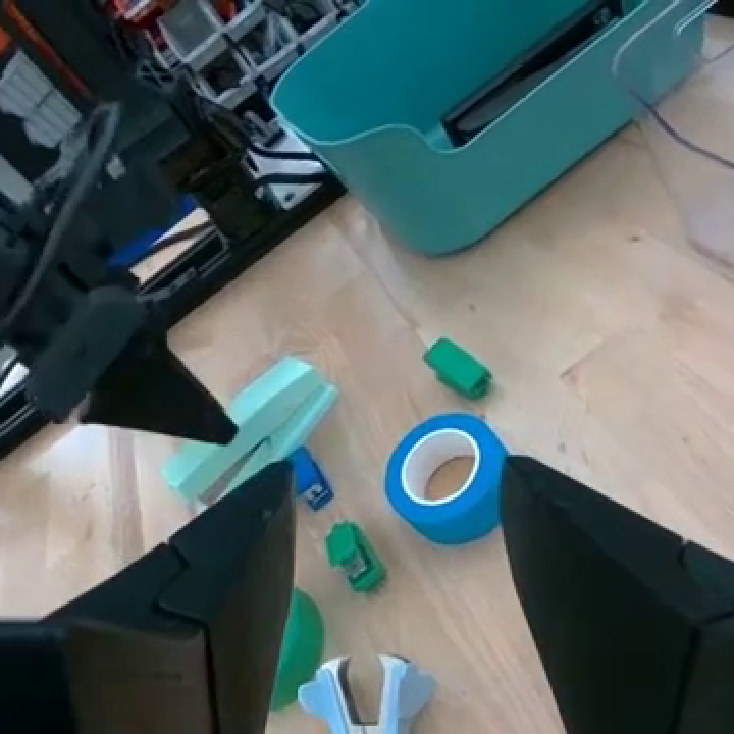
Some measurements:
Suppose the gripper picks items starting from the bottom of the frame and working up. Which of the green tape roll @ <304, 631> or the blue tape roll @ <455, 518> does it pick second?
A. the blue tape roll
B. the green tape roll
A
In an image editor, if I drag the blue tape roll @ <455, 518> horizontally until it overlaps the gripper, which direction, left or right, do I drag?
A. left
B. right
A
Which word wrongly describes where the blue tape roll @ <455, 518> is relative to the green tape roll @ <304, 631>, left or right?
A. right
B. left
B
